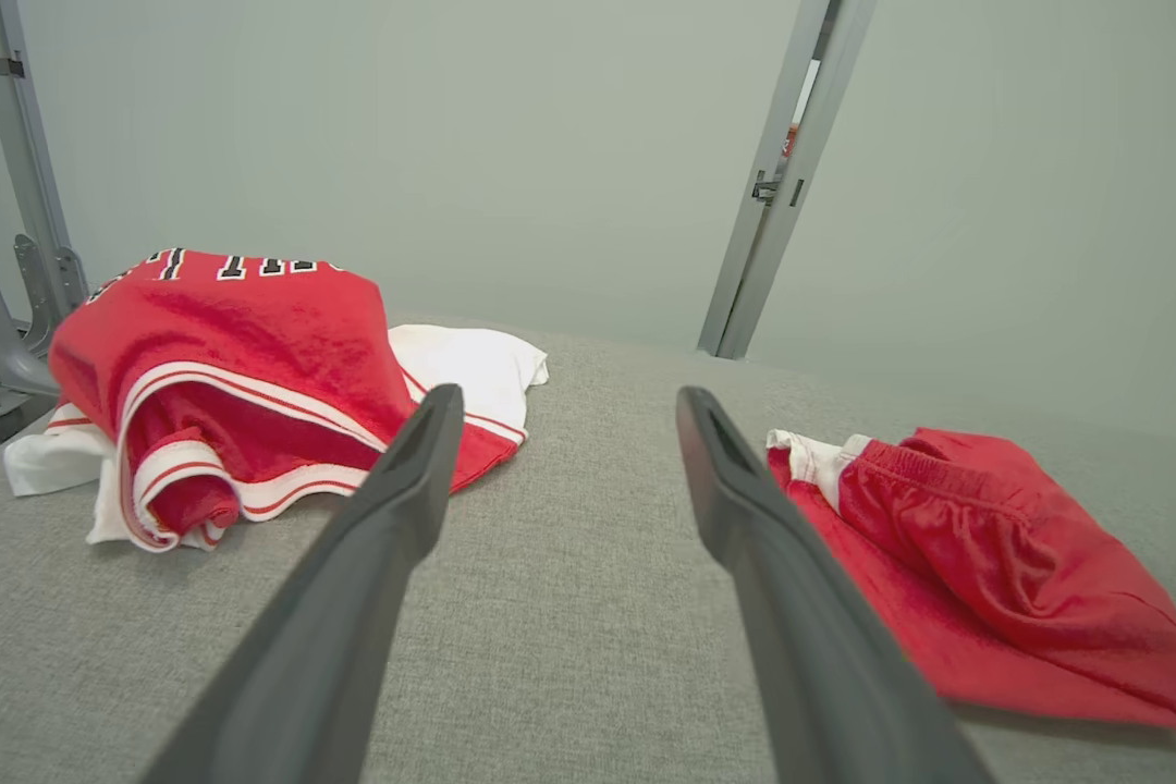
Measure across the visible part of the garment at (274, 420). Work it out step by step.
Physical size: about 13.3 cm
Endpoints: (265, 518), (291, 260)
Size in the image = sqrt((291 - 265)^2 + (518 - 260)^2) = 259 px
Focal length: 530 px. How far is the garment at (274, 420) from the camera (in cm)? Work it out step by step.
Depth = focal length * physical size / size in the image = 530 * 13.3 / 259 = 27.2 cm
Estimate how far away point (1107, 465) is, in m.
0.418
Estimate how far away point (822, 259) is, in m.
0.725
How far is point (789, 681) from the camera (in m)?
0.060
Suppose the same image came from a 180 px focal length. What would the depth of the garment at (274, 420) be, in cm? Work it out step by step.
Depth = focal length * physical size / size in the image = 180 * 13.3 / 259 = 9.2 cm
